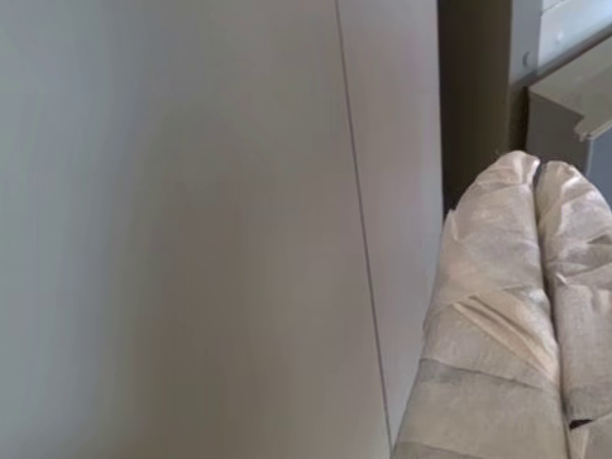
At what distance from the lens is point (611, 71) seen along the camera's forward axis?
0.48m

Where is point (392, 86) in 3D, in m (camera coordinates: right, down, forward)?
(0.047, -0.077, 0.445)

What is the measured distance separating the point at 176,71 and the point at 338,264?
0.592ft

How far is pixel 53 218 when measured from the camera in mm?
357

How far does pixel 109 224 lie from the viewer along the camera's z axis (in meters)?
0.38

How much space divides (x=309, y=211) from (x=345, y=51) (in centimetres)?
9.2

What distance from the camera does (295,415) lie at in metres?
0.55

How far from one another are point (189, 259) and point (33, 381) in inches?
3.38

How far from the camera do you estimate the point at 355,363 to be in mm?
567

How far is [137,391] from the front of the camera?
1.454ft

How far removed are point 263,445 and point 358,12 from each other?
289 millimetres

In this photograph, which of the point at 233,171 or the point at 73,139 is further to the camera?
the point at 233,171

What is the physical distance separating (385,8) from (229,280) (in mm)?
160

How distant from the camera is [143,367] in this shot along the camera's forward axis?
436mm

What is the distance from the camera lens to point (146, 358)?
43.4cm

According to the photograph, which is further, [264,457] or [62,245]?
[264,457]

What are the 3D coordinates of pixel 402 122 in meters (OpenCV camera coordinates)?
(0.055, -0.061, 0.466)

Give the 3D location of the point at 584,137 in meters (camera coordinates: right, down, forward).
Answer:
(0.154, -0.052, 0.443)

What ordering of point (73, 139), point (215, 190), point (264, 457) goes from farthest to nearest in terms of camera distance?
point (264, 457) > point (215, 190) > point (73, 139)

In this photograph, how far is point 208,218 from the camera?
0.41 metres

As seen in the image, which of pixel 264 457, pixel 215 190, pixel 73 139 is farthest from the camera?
pixel 264 457

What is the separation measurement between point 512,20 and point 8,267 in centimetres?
28.3
